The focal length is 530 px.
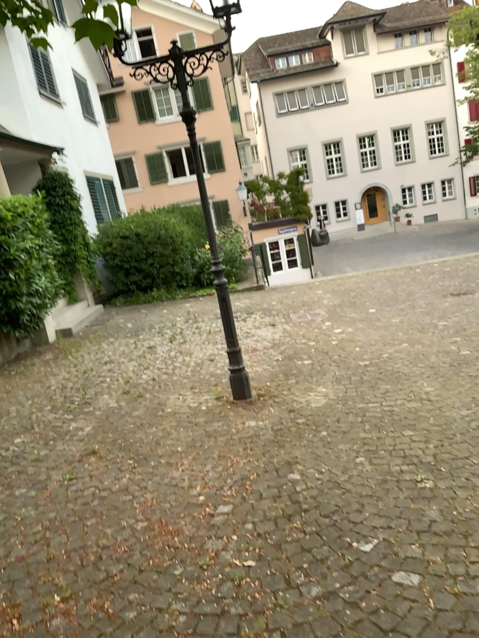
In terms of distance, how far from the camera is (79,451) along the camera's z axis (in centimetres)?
427

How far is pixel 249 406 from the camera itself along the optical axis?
15.4 ft

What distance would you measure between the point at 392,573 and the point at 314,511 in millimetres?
643

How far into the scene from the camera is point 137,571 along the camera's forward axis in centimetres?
255

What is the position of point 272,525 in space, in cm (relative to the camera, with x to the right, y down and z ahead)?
(16, 107, 274)

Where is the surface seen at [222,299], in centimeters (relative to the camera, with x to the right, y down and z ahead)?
(-16, -16, 463)

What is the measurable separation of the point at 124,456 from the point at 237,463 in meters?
0.97

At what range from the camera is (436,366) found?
16.4 ft

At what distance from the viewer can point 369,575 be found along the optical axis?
2229 millimetres

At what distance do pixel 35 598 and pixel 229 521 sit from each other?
996 mm

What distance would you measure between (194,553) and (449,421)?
2.08 metres

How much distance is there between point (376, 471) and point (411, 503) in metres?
0.43

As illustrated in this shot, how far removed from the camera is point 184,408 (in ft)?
16.2

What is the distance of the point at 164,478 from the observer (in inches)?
139

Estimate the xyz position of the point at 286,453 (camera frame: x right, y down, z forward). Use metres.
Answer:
(0.31, 0.92, 3.60)

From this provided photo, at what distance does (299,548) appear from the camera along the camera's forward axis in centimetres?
251

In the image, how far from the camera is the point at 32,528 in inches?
124
